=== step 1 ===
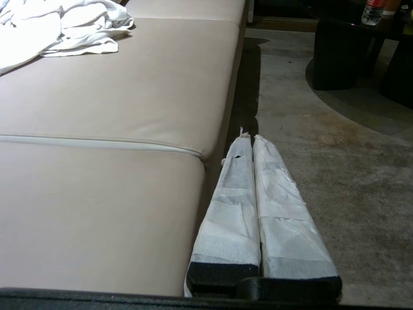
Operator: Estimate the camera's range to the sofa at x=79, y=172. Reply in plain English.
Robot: It's about 0.479m away.
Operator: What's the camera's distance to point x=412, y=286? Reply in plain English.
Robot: Close to 0.729m.
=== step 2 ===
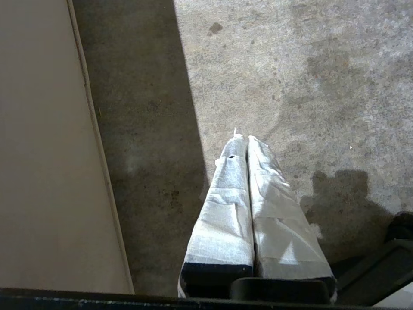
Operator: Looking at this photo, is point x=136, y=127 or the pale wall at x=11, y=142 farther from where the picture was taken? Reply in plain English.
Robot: point x=136, y=127
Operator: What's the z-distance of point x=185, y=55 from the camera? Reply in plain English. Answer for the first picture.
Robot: It's about 0.801m away.
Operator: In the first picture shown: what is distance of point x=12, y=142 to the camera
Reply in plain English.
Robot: Its depth is about 0.548m.
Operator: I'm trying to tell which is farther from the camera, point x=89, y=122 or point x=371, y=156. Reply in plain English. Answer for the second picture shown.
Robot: I'd go with point x=371, y=156.
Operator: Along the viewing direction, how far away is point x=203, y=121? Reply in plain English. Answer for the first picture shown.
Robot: 0.584m or so.
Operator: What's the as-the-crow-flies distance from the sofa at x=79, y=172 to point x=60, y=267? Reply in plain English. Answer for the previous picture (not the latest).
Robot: They're about 0.170m apart.
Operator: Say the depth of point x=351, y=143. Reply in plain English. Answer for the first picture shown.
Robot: It's about 1.173m away.
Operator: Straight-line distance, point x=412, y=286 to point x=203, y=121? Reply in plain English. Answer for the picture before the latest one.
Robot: That's roughly 0.742m.
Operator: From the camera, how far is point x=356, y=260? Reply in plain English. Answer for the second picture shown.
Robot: About 0.536m from the camera.
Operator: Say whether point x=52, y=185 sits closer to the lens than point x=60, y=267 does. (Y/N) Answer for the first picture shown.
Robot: N
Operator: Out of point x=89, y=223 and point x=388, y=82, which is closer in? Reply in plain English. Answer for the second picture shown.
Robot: It's point x=89, y=223.
